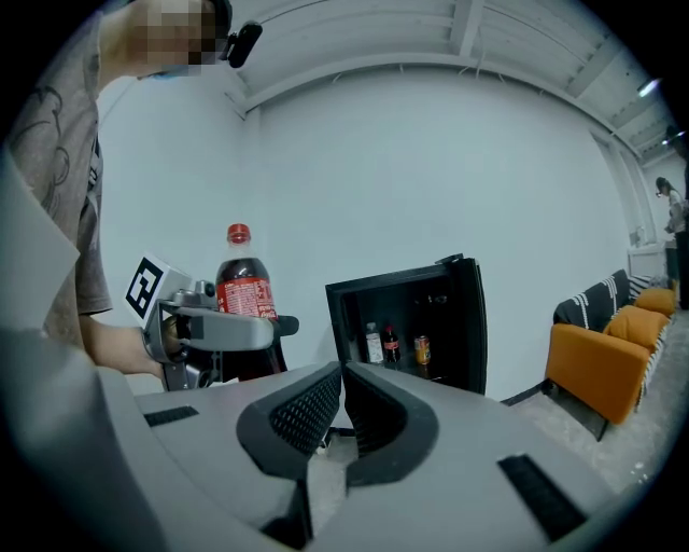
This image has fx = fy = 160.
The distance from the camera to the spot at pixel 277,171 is 35.9 inches.
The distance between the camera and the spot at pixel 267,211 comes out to 35.9 inches.
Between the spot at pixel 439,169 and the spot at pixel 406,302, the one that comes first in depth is the spot at pixel 406,302.
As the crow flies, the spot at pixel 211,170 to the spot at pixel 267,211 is 18.4 inches.
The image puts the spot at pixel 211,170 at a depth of 28.8 inches.
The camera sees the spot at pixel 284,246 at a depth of 35.2 inches.
